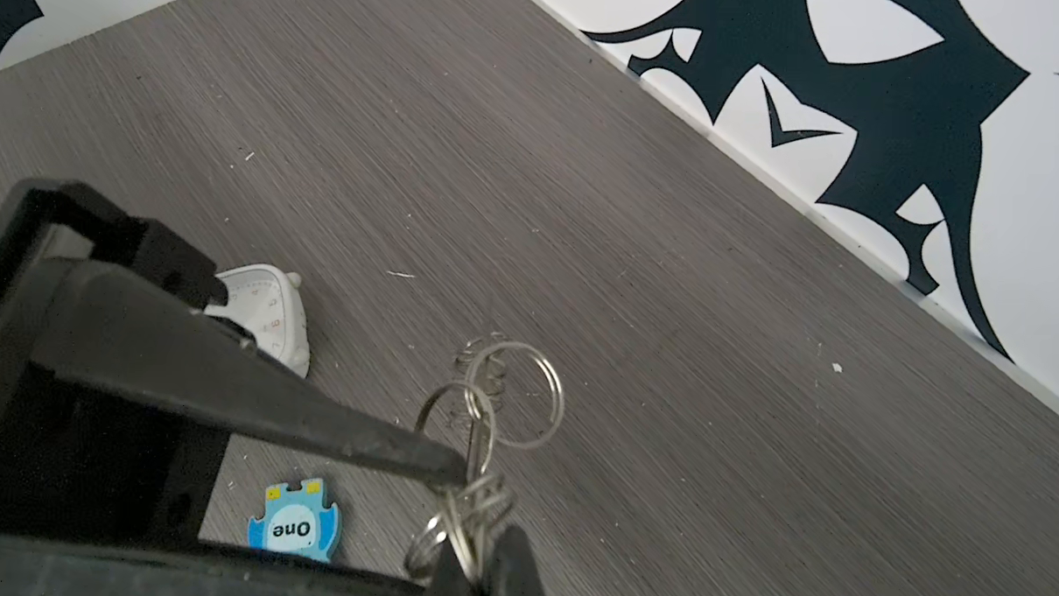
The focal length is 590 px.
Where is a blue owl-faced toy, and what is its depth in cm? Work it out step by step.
Pixel: (296, 527)
Edge pixels: (265, 509), (339, 523)
Apparent size = √((339 - 265)² + (523 - 509)²) = 75 px
Actual size ≈ 4.7 cm
Depth = focal length × actual size / apparent size = 590 × 4.7 / 75 = 37.0 cm
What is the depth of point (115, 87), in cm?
58.3
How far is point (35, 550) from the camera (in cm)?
9.5
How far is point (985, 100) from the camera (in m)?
0.437
